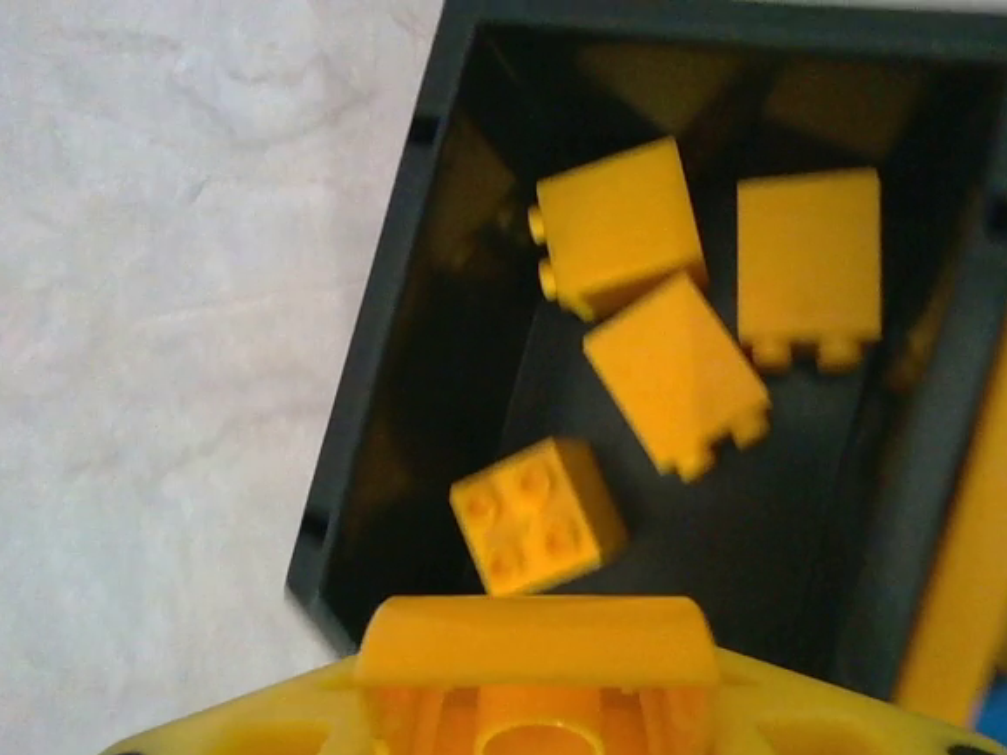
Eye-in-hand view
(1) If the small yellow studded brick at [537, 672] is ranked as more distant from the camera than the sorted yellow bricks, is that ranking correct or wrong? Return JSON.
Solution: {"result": "wrong"}
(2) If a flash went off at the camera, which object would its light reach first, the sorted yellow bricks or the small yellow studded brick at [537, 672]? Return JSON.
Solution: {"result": "the small yellow studded brick"}
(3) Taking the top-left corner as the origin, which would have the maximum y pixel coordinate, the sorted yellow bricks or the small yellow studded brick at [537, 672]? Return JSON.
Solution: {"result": "the small yellow studded brick"}
